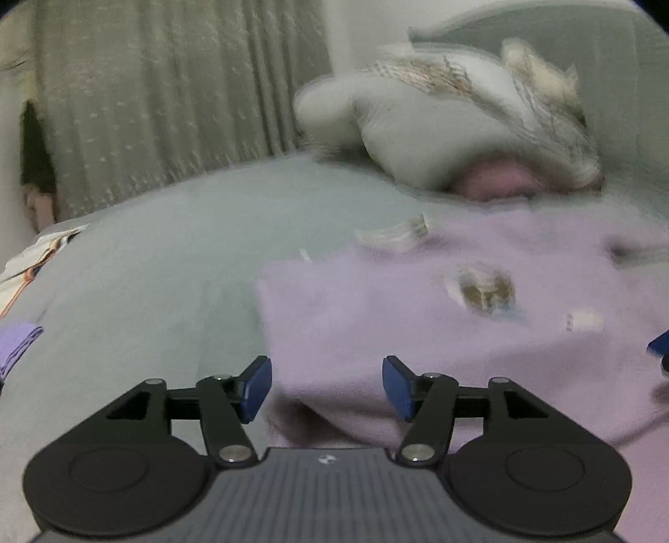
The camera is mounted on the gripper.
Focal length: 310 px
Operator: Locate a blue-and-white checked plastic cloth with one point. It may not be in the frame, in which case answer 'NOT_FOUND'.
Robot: NOT_FOUND
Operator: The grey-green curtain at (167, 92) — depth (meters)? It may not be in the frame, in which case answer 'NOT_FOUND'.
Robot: about 1.65 meters
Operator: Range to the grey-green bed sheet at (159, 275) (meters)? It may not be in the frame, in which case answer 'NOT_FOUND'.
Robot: about 0.41 meters
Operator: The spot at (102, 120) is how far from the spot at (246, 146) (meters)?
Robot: about 1.16 meters
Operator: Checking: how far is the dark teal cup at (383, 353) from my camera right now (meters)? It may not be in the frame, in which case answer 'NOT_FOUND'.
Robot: NOT_FOUND
